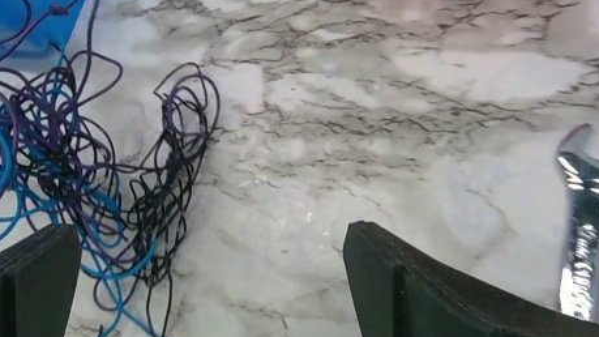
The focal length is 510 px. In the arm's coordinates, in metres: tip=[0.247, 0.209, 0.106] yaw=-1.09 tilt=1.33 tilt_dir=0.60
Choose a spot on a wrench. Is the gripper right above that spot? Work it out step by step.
Wrench: at (591, 178)
Where the gripper would land: (311, 289)
Error right in the picture: about 0.112 m
Error up in the picture: about 0.029 m
Picture right, in the arm's axes = (cos(yaw), sin(yaw)) = (cos(-1.09), sin(-1.09)) = (0.462, -0.887)
Picture up, in the arm's axes = (-sin(yaw), cos(yaw)) = (0.887, 0.462)
Move = error right * picture right + error up * picture up = 0.112 * (0.462, -0.887) + 0.029 * (0.887, 0.462) = (0.077, -0.086) m
New position = tip + move = (0.247, 0.209) + (0.077, -0.086) = (0.324, 0.123) m
Length of the move = sqrt(0.077^2 + (-0.086)^2) = 0.115 m
Lined up (within 0.02 m)? 0.115 >= 0.02, so no
